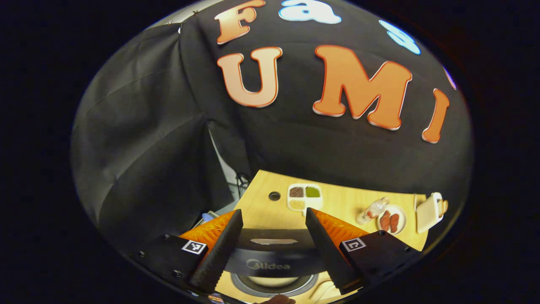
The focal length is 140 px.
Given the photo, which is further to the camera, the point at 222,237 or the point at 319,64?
the point at 319,64

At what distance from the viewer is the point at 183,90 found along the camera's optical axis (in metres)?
0.594

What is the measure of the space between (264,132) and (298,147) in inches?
7.13

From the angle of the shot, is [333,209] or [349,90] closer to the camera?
[349,90]

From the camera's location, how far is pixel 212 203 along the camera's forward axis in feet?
3.720

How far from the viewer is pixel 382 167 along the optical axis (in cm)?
44.6

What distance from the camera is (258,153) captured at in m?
0.771

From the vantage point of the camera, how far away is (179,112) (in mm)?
605

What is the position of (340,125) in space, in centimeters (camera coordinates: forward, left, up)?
(45.3, -26.5, 12.3)

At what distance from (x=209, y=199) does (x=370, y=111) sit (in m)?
1.336

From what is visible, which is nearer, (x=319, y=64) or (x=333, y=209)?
(x=319, y=64)

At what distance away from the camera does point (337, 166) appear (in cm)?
56.0

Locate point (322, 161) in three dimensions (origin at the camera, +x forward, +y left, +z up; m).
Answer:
(0.582, -0.235, -0.038)

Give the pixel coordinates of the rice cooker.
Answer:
(270, 255)

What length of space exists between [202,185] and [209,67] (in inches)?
37.17

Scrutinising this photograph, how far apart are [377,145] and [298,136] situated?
1.151ft

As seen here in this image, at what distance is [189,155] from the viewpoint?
0.738 m

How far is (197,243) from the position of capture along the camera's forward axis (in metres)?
0.064
